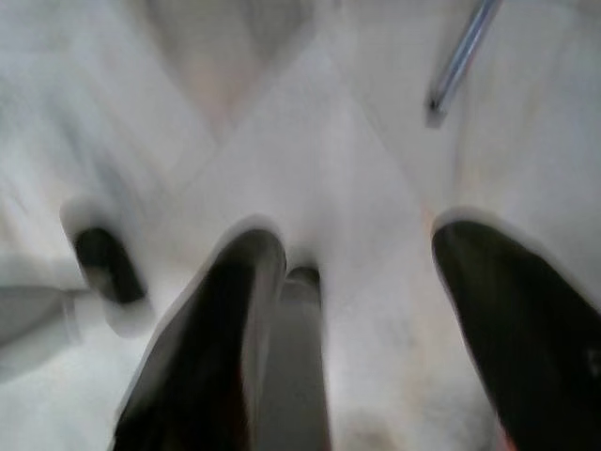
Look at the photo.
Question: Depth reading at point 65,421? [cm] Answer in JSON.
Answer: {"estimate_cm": 69.1}

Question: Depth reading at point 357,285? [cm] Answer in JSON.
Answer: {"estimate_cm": 62.9}

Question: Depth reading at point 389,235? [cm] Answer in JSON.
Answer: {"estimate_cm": 61.8}

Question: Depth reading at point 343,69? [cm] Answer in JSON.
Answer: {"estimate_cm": 59.6}

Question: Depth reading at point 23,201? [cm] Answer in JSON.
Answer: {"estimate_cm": 65.1}

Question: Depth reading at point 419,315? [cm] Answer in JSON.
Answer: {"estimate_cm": 62.8}

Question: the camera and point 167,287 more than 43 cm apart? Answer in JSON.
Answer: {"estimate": true}

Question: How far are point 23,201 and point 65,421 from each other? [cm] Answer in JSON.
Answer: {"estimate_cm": 40.1}

